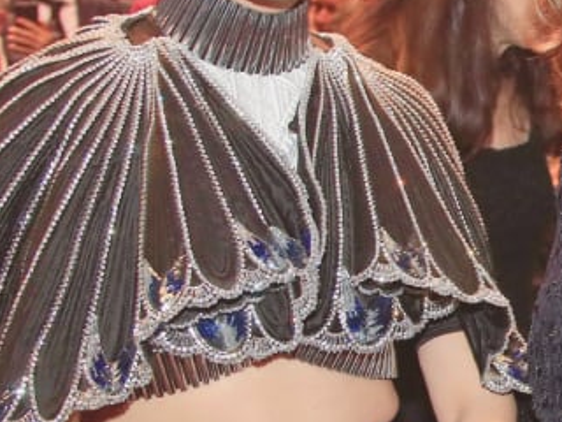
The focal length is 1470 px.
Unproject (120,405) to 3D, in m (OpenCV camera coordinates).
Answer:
(-0.17, 0.21, 1.65)

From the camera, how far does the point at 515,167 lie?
274 centimetres

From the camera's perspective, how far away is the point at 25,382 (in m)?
1.52

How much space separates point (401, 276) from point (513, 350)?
0.22 m

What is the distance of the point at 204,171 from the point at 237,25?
0.19 meters

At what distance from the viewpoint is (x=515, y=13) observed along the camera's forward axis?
2.70 meters

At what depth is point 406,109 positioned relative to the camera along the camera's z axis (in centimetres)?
189

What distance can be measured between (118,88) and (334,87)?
11.3 inches

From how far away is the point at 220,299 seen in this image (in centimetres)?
158

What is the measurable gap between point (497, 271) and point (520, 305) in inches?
2.9

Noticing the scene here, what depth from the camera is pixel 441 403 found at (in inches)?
72.7

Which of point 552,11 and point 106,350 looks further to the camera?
point 552,11

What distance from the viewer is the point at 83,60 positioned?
1696 mm

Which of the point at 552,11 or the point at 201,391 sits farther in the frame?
the point at 552,11

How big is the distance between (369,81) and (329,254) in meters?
0.28

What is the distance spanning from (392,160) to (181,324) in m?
0.37

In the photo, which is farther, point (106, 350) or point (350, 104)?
point (350, 104)

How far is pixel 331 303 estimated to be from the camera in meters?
1.70

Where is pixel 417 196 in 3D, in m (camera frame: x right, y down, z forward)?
(0.17, -0.02, 1.79)

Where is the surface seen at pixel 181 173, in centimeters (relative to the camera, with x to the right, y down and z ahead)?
(-11, -4, 164)

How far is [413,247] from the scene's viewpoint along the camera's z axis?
5.70 feet
